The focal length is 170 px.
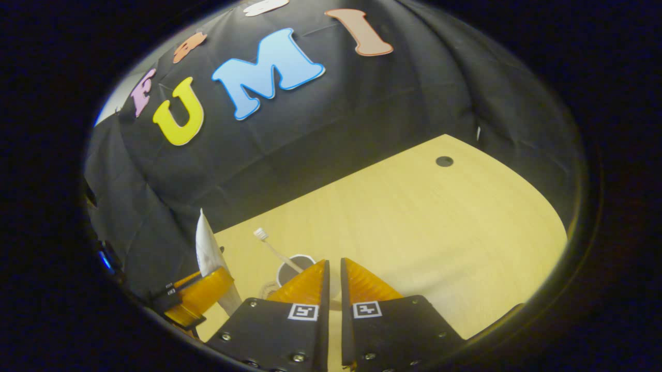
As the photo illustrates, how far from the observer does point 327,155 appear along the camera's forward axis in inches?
22.63

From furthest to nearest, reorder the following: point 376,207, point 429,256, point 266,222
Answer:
point 266,222 > point 376,207 > point 429,256

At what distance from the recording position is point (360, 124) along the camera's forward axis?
0.52 metres

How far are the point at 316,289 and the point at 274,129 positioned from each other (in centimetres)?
55.7

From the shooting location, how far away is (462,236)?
0.22 meters

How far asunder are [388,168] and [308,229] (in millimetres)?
314

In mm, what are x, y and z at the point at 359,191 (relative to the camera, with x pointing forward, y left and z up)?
(462, -78, -6)

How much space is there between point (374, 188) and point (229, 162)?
55.6cm

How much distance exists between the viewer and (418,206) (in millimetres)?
328

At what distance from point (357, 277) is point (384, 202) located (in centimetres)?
30.2

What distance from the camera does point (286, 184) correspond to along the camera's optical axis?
2.072 feet

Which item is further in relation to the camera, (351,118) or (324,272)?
(351,118)

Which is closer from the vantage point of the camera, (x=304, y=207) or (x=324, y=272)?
(x=324, y=272)

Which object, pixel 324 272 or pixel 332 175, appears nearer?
pixel 324 272

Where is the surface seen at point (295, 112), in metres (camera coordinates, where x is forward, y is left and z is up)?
(0.484, 0.120, 0.291)

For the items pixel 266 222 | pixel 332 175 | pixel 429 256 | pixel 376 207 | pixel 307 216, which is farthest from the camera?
pixel 332 175

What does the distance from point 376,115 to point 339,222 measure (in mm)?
418

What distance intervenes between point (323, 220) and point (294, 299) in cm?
35.1

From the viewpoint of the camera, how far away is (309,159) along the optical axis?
58.0cm

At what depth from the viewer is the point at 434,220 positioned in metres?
0.28

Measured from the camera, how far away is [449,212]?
0.908ft

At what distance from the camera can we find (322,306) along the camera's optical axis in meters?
0.07

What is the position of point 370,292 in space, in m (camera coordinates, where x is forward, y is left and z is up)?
(0.085, -0.025, -0.074)
